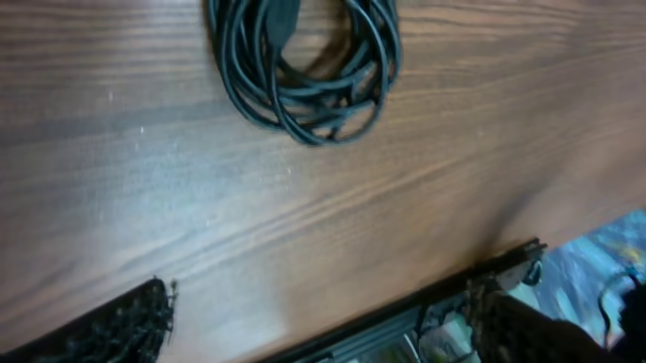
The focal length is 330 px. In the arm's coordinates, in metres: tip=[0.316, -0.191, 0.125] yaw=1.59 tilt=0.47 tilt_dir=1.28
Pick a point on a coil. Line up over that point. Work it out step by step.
Coil: at (302, 61)
Where the gripper would land: (224, 122)
Offset right in the picture ≈ 0.052 m
Offset up in the picture ≈ 0.031 m
Picture right, in the arm's axes = (cos(yaw), sin(yaw)) = (cos(1.59), sin(1.59)) = (-0.019, 1.000)
Picture up, in the arm's axes = (-sin(yaw), cos(yaw)) = (-1.000, -0.019)
Move = offset right × picture right + offset up × picture up = 0.052 × (-0.019, 1.000) + 0.031 × (-1.000, -0.019) = (-0.032, 0.051) m
Goal = tip + move = (0.316, -0.191) + (-0.032, 0.051) = (0.284, -0.140) m
Distance to move = √((-0.032)² + 0.051²) = 0.060 m
Already lined up (within 0.02 m)? 0.060 ≥ 0.02, so no
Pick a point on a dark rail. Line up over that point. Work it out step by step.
Dark rail: at (426, 294)
Where the gripper would land: (224, 122)
Offset right in the picture ≈ 0.218 m
Offset up in the picture ≈ -0.282 m
Picture right, in the arm's axes = (cos(yaw), sin(yaw)) = (cos(1.59), sin(1.59)) = (-0.019, 1.000)
Picture up, in the arm's axes = (-sin(yaw), cos(yaw)) = (-1.000, -0.019)
Move = offset right × picture right + offset up × picture up = 0.218 × (-0.019, 1.000) + (-0.282) × (-1.000, -0.019) = (0.278, 0.223) m
Goal = tip + move = (0.316, -0.191) + (0.278, 0.223) = (0.594, 0.032) m
Distance to move = √(0.278² + 0.223²) = 0.356 m
Already lined up (within 0.02 m)? 0.356 ≥ 0.02, so no
